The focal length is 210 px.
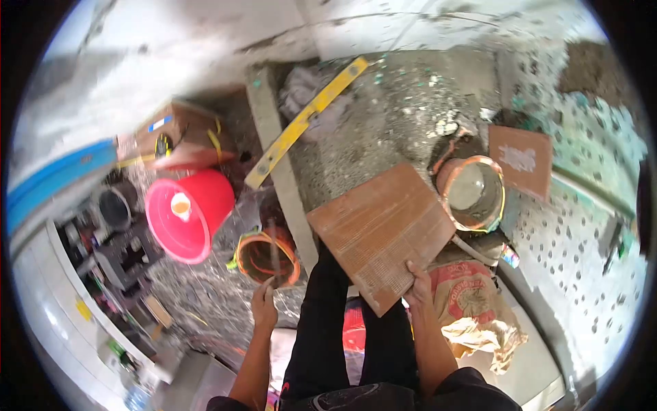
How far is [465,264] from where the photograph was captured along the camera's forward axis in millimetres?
746

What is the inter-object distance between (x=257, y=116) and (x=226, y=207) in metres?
0.47

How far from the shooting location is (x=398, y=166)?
54.5cm

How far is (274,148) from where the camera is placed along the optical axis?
24.26 inches

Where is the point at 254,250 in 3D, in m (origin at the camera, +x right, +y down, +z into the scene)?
(-0.375, 0.213, 0.990)

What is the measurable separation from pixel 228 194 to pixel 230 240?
0.32m

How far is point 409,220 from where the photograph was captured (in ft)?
1.58

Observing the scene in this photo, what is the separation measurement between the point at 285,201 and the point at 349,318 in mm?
776

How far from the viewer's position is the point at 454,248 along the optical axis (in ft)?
2.96

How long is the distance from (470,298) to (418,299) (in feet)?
1.27

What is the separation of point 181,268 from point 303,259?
1041 millimetres

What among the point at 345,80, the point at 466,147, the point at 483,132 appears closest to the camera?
the point at 345,80

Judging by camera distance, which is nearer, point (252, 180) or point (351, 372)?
point (252, 180)

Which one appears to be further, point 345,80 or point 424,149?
point 424,149

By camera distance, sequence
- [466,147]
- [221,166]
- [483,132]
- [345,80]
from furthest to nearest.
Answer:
[221,166] > [466,147] > [483,132] > [345,80]

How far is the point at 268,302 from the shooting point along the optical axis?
426mm

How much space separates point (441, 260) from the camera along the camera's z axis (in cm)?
87.0

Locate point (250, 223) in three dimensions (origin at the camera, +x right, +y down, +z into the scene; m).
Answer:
(-0.402, 0.079, 1.015)

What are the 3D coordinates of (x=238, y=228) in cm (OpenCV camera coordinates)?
(-47.7, 10.4, 102.9)

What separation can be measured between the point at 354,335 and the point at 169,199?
4.011 feet

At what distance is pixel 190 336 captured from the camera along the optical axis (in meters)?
1.63

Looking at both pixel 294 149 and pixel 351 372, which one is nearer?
pixel 294 149

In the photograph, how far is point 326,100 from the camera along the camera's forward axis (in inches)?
24.49
